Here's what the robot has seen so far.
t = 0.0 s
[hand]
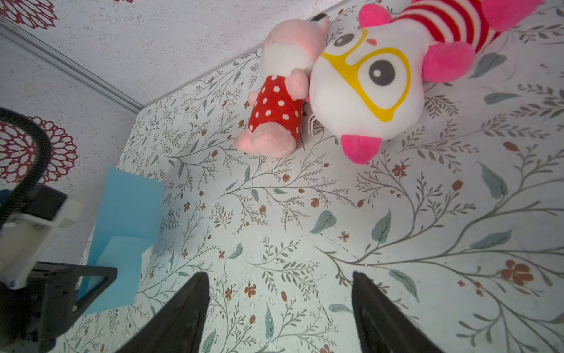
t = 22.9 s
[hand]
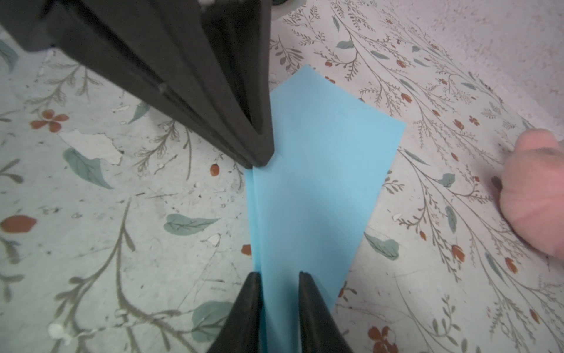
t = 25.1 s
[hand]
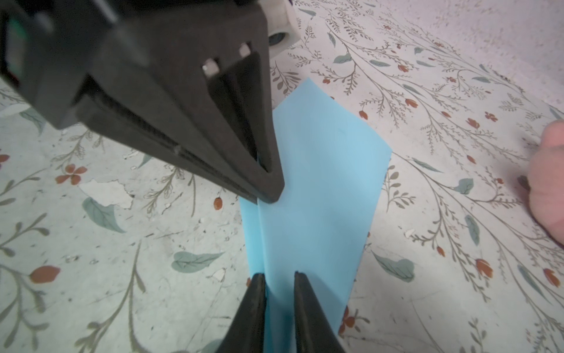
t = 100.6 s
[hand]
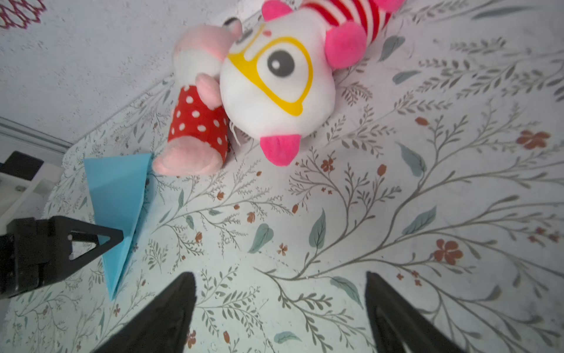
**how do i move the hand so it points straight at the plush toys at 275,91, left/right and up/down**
0.1 inches left and 2.7 inches up.

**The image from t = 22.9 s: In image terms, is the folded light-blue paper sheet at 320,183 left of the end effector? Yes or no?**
No.

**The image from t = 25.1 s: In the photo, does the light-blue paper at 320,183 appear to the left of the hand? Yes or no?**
No.

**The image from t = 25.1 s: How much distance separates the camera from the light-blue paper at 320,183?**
5.5 inches.

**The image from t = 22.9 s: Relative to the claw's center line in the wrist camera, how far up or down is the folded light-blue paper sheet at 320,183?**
0.8 inches up.

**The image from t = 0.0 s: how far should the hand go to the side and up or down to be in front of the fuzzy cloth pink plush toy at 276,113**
0.1 inches left and 1.5 inches up.

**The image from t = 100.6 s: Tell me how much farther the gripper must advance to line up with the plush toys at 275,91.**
4.2 inches.

